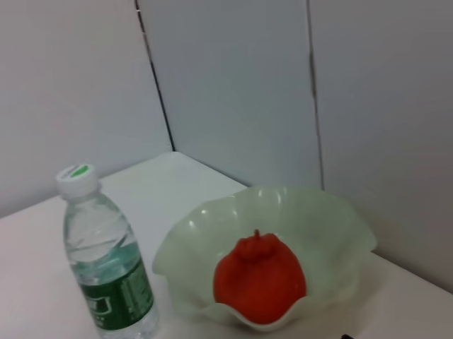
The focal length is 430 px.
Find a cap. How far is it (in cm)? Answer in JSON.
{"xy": [78, 180], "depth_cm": 34.6}
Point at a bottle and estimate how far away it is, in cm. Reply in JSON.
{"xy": [102, 252], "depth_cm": 36.5}
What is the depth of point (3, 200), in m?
0.73
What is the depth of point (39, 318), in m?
0.47
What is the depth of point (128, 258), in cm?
37.9
